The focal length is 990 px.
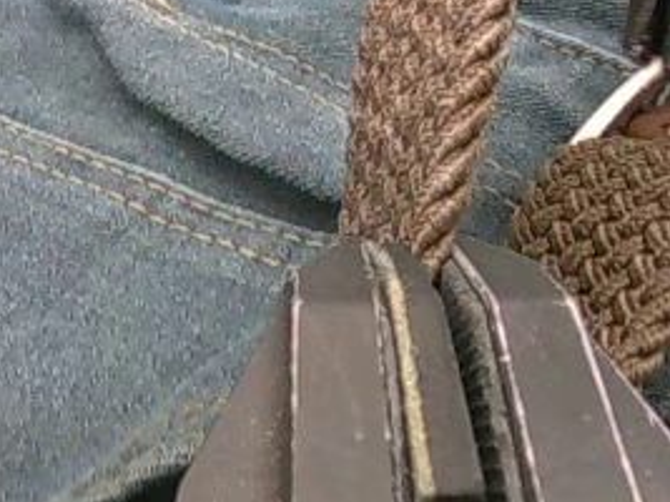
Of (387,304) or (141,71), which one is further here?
(141,71)

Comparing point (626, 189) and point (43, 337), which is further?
point (43, 337)

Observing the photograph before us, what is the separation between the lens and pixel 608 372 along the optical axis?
0.227ft

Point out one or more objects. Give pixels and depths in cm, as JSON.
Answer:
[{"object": "braided belt", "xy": [430, 76], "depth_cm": 10.1}]

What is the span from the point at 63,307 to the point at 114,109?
5.2cm

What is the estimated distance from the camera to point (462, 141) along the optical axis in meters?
0.093

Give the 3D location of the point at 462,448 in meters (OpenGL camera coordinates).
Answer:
(0.008, -0.013, -0.065)

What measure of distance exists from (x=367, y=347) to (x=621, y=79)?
12.6 centimetres

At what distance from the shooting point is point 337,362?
0.069 meters

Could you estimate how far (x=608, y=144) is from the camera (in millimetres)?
126

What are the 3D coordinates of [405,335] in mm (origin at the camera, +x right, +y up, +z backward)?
(5, -6, -73)

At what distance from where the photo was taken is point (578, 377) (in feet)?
0.224

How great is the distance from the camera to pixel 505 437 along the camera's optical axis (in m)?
0.065

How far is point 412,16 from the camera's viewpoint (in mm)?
109

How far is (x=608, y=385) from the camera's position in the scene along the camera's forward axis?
0.224ft

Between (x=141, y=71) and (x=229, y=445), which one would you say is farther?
(x=141, y=71)

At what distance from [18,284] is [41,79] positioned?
0.062 metres
